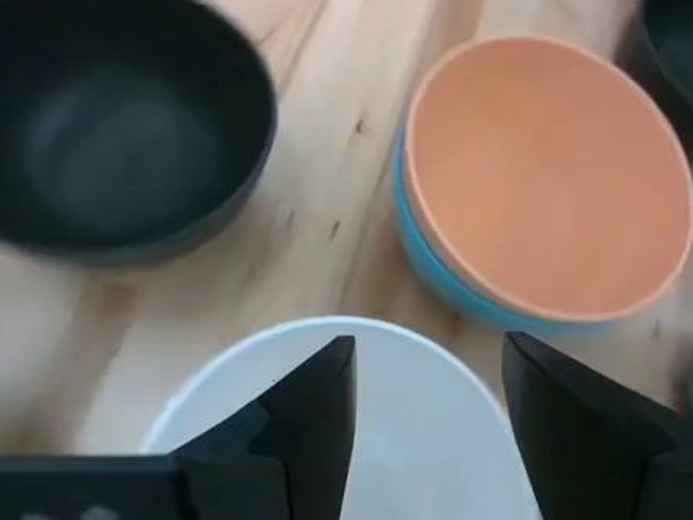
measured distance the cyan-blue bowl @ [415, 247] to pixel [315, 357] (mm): 147
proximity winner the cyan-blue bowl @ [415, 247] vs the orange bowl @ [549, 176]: cyan-blue bowl
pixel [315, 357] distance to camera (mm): 92
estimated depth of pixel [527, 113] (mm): 288
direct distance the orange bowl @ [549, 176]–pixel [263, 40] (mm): 212
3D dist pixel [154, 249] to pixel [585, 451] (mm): 181
